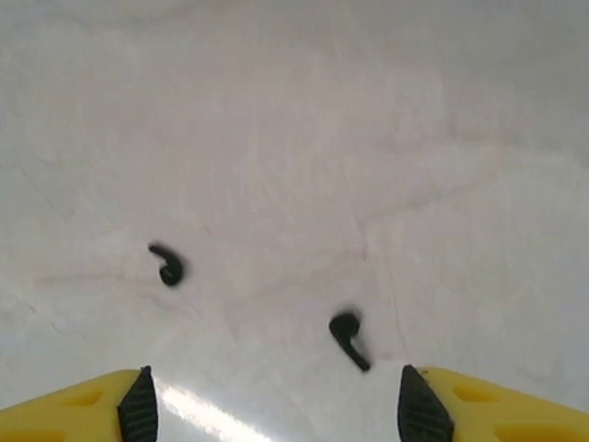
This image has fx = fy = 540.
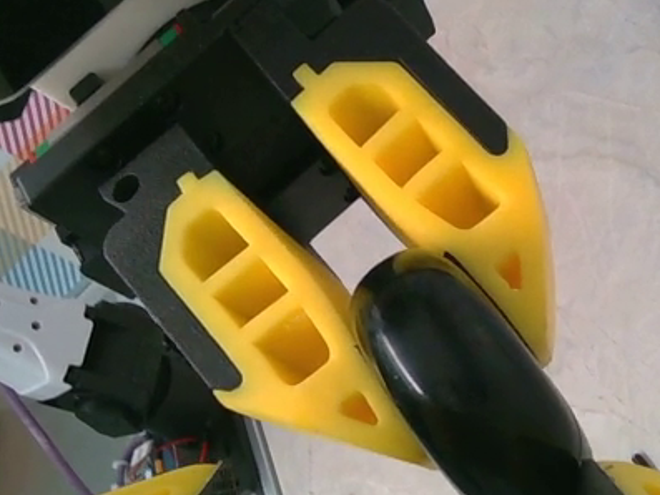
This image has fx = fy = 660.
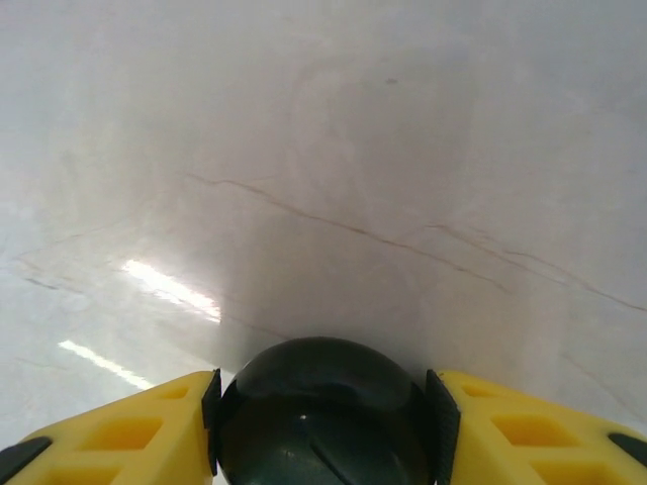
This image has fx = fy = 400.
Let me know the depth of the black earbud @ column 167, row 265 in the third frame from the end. Looks like 33.0 cm.
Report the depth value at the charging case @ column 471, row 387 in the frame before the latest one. It's roughly 8.5 cm from the lens.
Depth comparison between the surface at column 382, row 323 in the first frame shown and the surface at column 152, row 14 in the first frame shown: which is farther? I'd go with the surface at column 152, row 14 in the first frame shown.
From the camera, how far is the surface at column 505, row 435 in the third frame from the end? 7.0 cm or so.
